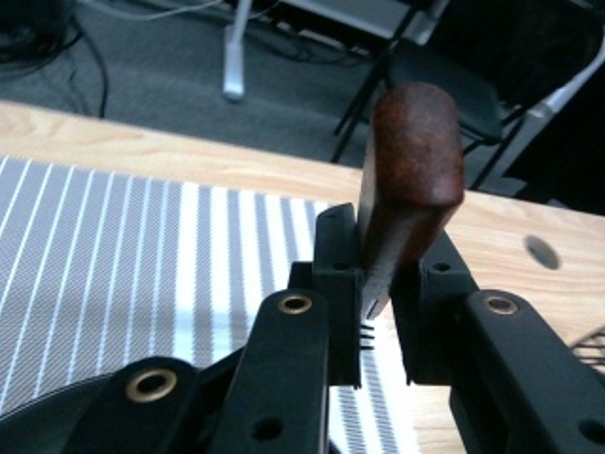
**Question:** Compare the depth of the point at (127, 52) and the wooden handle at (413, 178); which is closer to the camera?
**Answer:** the wooden handle at (413, 178)

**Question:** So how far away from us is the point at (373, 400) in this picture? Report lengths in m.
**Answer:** 0.267 meters

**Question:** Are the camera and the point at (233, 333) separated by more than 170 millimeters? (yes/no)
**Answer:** yes

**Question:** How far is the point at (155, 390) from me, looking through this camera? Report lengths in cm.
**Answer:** 5.7 centimeters

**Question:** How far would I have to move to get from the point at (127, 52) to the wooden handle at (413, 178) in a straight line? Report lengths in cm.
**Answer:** 158.3 centimeters

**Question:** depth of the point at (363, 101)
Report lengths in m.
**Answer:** 1.124 meters

